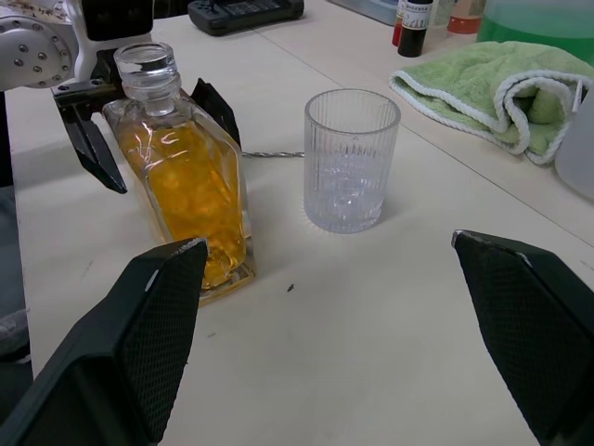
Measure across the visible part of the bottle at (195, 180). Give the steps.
Real size ≈ 15.9 cm
Opposite edges: (131, 45), (243, 282)
Size in the image = √((243 - 131)² + (282 - 45)²) = 262 px
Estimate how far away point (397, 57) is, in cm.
55.7
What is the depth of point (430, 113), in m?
0.428
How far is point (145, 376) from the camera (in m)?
0.064
